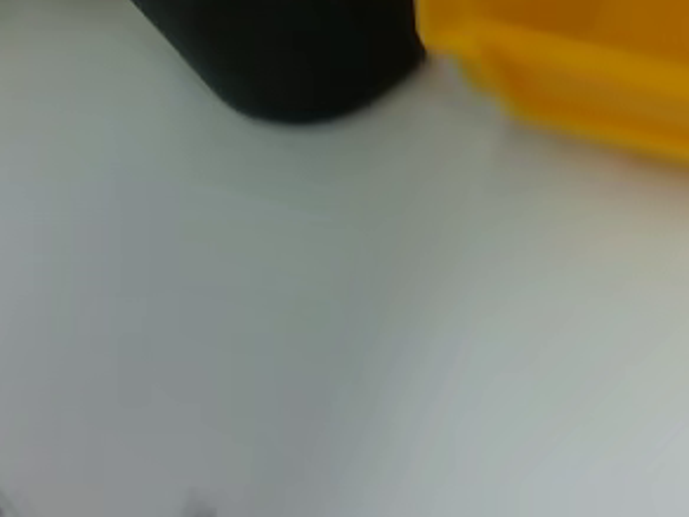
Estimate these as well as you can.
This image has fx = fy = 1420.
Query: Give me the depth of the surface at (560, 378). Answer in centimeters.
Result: About 35.3 centimeters
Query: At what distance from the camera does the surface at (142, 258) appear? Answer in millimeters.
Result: About 414 millimeters
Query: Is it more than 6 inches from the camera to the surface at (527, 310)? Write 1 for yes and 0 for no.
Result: 1
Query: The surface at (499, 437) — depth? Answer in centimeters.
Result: About 35.3 centimeters
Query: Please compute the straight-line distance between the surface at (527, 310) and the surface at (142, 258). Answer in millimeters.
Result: About 115 millimeters
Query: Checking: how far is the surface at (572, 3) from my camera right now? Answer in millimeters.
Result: About 375 millimeters
